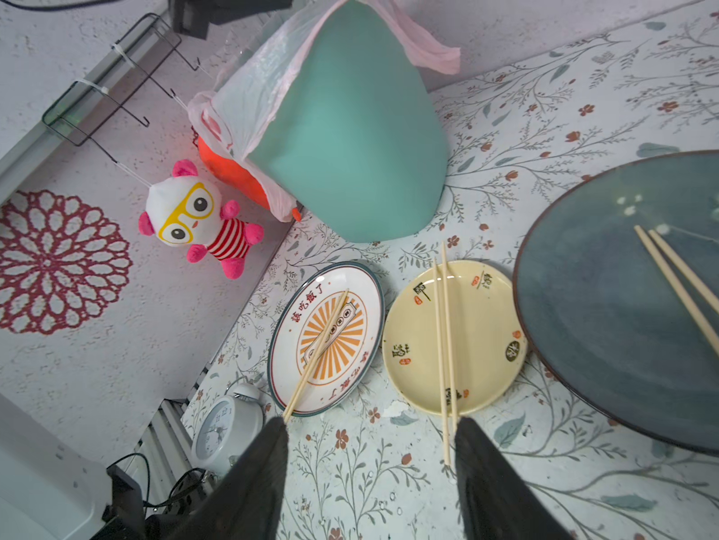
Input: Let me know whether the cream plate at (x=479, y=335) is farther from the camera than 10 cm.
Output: yes
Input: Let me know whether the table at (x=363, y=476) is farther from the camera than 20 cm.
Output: yes
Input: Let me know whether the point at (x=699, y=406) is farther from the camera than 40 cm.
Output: no
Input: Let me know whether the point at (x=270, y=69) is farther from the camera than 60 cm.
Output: no
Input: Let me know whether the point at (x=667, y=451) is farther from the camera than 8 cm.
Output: yes
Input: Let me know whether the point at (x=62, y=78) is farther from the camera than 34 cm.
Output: yes
